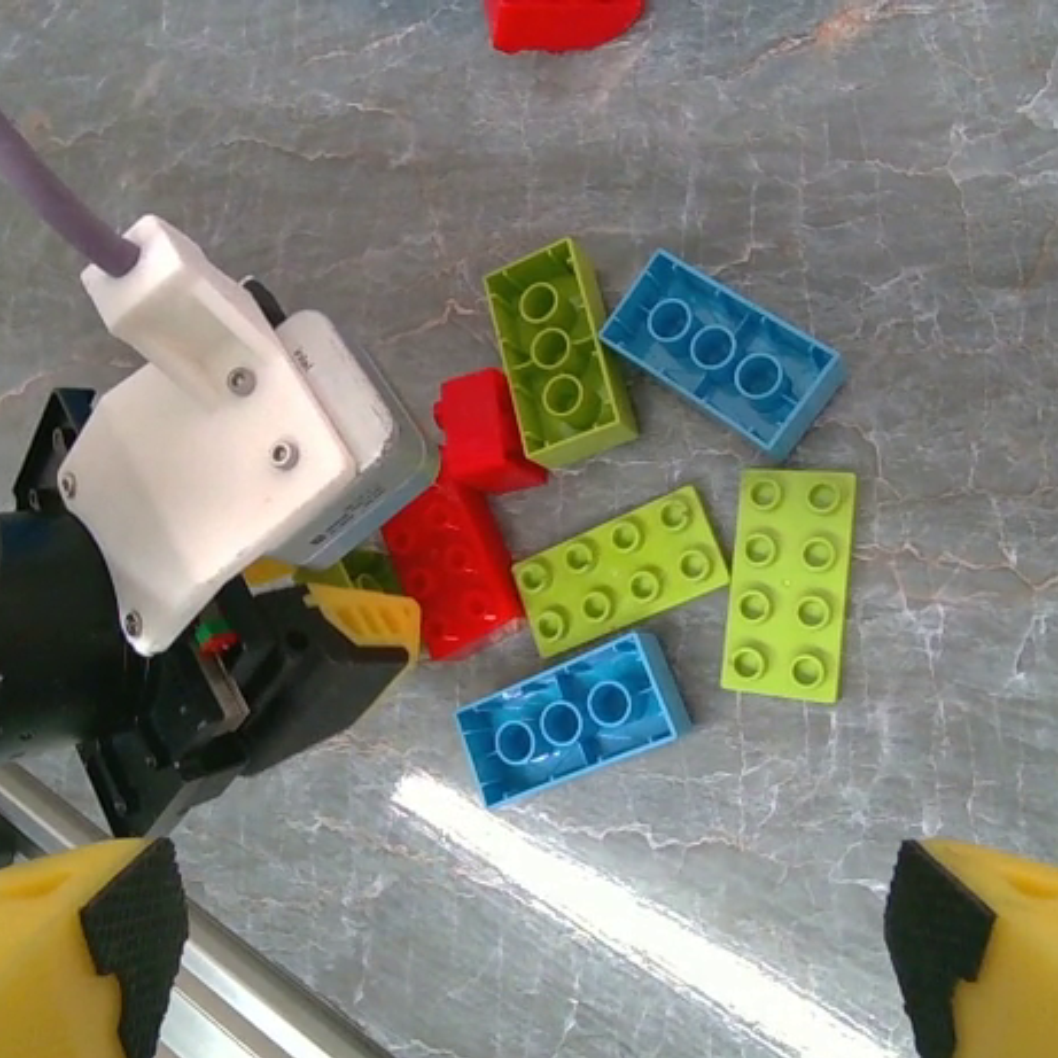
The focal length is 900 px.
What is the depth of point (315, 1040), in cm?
30.6
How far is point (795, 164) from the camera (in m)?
0.273
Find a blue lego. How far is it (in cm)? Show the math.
Position in the image: (570, 714)
Edges: (467, 755), (673, 677)
Span in pixels = √((673 - 467)² + (755 - 677)²) = 220 px
Physical span ≈ 6.7 cm
Distance from the camera = focal length · physical span / span in pixels = 900 · 6.7 / 220 = 27.4 cm
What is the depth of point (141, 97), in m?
0.406
